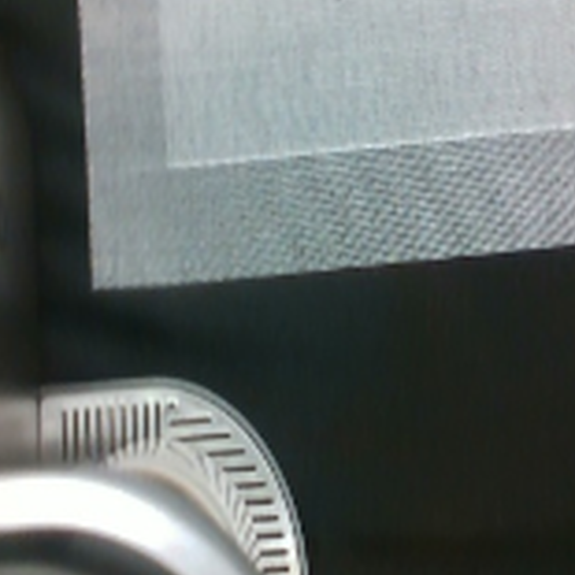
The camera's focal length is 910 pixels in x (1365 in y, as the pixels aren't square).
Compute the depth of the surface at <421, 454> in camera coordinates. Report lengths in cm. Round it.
48 centimeters
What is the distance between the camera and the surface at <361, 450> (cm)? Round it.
48 centimeters
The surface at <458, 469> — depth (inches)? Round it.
19 inches
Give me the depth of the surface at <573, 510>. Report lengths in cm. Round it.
48 centimeters
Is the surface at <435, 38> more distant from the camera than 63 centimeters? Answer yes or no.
No
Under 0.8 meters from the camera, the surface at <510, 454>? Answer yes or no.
Yes
